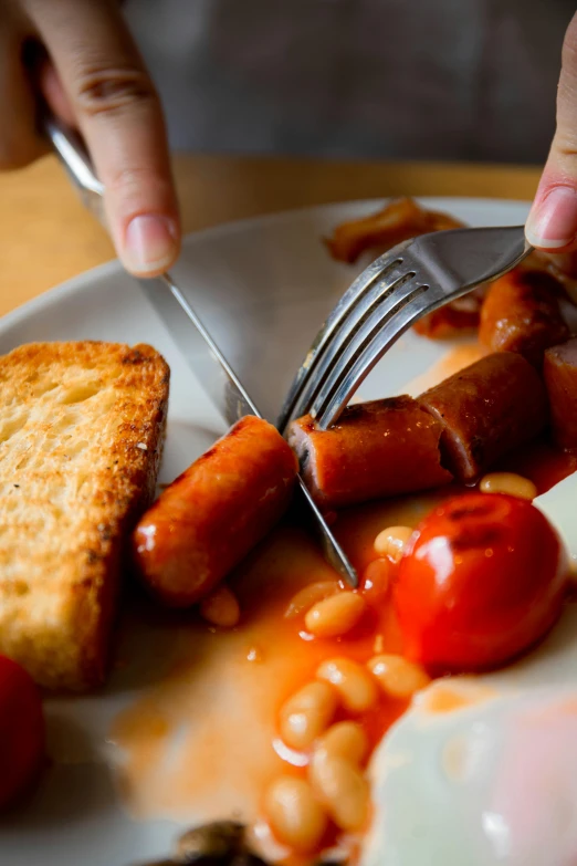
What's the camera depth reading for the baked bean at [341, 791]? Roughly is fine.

20 centimeters

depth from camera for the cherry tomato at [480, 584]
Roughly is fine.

22 centimeters

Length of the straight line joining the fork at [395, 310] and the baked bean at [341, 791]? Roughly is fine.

10 centimeters

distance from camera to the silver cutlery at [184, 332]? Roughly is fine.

30 centimeters

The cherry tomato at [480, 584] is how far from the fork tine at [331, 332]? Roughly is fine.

7 centimeters

